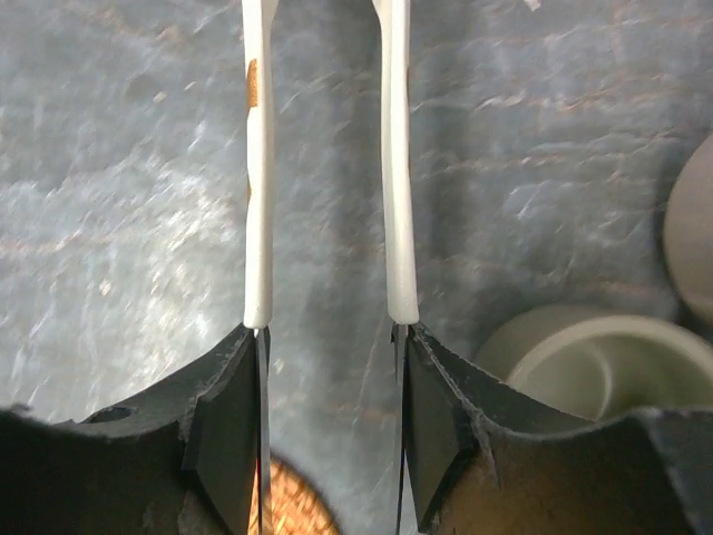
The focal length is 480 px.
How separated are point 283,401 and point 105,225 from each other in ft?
0.31

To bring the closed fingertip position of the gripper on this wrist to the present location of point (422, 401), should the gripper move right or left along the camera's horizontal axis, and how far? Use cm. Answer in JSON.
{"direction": "right", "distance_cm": 2.2}

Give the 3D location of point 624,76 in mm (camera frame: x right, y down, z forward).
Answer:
(93, -67, 171)

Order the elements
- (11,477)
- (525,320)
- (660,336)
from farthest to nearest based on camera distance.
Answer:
(525,320) > (660,336) > (11,477)

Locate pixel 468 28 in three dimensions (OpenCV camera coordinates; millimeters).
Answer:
(39, -84, 171)

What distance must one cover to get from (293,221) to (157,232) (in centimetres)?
5.2

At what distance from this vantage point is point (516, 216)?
17.5 centimetres

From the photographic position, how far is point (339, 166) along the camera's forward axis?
0.17 m

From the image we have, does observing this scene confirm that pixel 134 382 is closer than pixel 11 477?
No

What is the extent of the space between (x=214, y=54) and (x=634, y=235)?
16.5 centimetres

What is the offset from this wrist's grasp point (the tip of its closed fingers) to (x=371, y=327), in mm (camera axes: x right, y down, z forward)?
(13, 5, 29)

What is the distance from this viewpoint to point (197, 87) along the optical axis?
0.573 feet

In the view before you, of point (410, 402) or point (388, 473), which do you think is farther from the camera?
point (388, 473)

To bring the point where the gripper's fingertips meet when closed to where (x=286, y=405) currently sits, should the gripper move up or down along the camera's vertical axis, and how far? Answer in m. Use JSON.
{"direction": "down", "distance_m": 0.035}

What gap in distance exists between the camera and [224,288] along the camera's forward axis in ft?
0.59

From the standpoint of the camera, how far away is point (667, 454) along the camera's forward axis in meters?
0.03

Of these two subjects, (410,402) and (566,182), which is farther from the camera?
(566,182)

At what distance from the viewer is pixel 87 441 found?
4.2cm

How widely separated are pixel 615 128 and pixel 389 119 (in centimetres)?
9.1

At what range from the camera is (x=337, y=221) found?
0.18 m

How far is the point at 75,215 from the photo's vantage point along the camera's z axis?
17.9 cm

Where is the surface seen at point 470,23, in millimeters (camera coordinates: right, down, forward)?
(40, -86, 171)

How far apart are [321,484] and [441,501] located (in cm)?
10.6

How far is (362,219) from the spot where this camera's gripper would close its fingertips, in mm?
45

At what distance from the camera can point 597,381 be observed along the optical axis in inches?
6.93

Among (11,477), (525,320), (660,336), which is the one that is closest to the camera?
(11,477)

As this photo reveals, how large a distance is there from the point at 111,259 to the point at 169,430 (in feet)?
0.45
